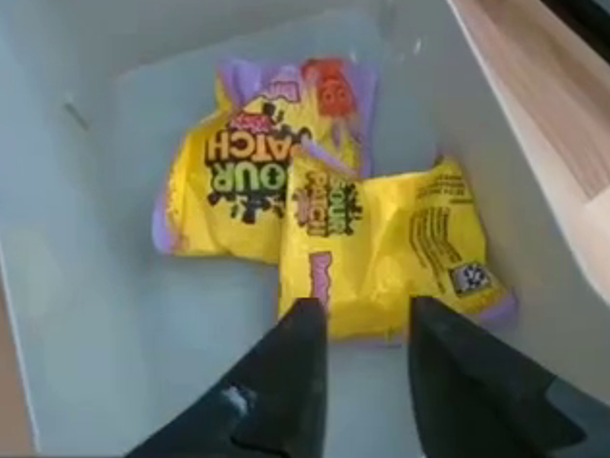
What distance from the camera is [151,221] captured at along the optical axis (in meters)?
0.228

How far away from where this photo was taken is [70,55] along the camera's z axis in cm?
22.2

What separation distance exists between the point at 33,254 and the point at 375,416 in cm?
11.6

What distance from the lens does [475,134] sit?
19.8cm

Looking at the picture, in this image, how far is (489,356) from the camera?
8.3cm

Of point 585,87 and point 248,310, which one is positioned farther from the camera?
point 585,87

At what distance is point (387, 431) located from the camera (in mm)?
204

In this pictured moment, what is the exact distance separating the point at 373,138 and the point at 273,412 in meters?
0.180

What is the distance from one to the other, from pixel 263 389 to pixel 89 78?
0.196 meters

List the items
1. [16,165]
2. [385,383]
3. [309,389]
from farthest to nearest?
[385,383]
[16,165]
[309,389]

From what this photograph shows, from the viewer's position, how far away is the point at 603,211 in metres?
0.227

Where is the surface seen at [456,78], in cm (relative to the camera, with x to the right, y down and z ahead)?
(4.9, -4.8, 20.1)

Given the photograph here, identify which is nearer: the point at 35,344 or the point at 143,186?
the point at 35,344

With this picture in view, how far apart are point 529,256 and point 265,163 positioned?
0.092 m

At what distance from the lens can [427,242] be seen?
205mm

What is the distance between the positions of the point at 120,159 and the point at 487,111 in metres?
0.133

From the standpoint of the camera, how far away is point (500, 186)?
0.633 ft

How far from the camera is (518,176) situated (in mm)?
180

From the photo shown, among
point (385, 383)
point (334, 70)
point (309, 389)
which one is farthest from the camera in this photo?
point (334, 70)

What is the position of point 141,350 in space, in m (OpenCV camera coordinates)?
(-0.055, 0.041, 0.214)

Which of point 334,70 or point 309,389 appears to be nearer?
point 309,389

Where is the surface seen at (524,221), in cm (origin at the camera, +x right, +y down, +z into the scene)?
(6.5, -0.2, 18.6)

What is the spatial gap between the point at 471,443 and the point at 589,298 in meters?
0.096
